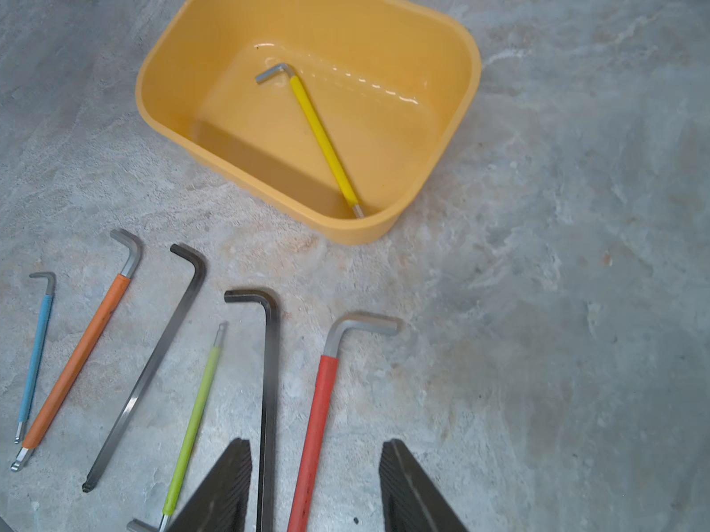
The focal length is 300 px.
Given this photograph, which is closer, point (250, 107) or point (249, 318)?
point (249, 318)

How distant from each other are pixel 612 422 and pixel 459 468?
0.339 feet

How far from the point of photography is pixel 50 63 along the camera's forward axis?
34.5cm

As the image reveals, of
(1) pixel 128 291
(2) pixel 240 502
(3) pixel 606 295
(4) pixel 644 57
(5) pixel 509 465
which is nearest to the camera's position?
(2) pixel 240 502

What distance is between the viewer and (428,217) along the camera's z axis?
0.855ft

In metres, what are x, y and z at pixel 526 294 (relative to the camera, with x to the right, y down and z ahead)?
(0.126, 0.021, 0.242)

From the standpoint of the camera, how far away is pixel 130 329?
0.25 metres

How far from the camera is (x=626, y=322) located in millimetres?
235

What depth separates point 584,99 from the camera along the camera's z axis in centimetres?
28.1

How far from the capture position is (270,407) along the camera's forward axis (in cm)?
22.7

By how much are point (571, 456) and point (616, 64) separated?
29.3cm

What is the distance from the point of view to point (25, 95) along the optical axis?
334 mm

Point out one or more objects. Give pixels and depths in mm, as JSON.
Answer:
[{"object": "yellow-sleeved hex key", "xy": [321, 138], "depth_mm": 275}]

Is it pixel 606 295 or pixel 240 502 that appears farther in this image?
pixel 606 295

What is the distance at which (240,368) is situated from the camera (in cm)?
23.7

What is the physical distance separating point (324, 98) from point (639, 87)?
25.8 centimetres

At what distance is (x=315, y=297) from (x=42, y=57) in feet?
1.56

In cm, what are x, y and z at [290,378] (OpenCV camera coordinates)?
(-5.3, 8.5, 23.4)
